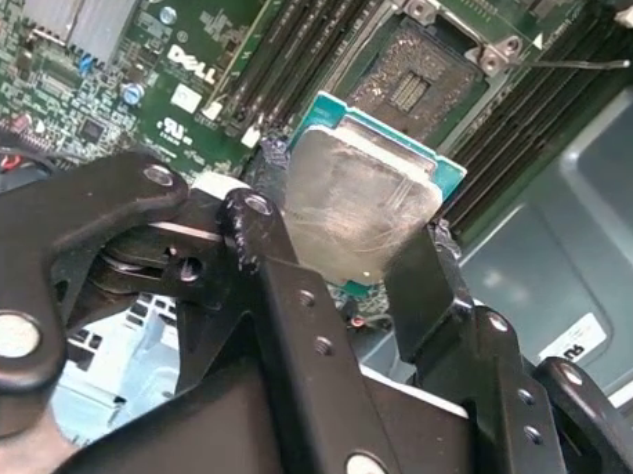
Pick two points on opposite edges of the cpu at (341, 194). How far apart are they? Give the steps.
Real span ≈ 3.9 cm
Opposite edges: (287, 164), (410, 232)
Span in pixels = √((410 − 287)² + (232 − 164)²) = 141 px
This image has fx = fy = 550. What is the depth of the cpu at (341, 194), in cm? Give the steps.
Depth = focal length × real span / span in pixels = 550 × 3.9 / 141 = 15.2 cm
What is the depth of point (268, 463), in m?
0.065
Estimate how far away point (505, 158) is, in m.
0.302
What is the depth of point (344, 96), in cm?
28.4
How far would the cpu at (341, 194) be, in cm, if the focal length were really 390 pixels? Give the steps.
Depth = focal length × real span / span in pixels = 390 × 3.9 / 141 = 10.8 cm
